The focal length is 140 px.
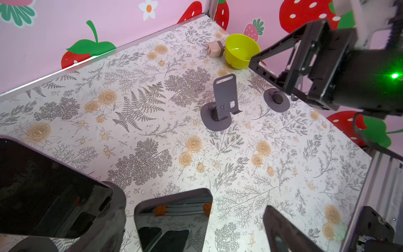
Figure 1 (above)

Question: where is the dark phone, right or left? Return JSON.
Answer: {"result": "left"}

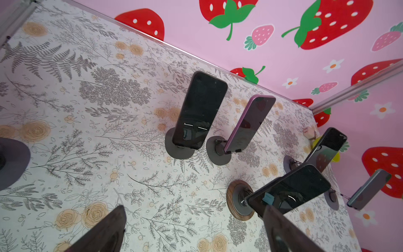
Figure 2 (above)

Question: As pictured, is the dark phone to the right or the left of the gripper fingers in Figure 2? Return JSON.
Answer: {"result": "right"}

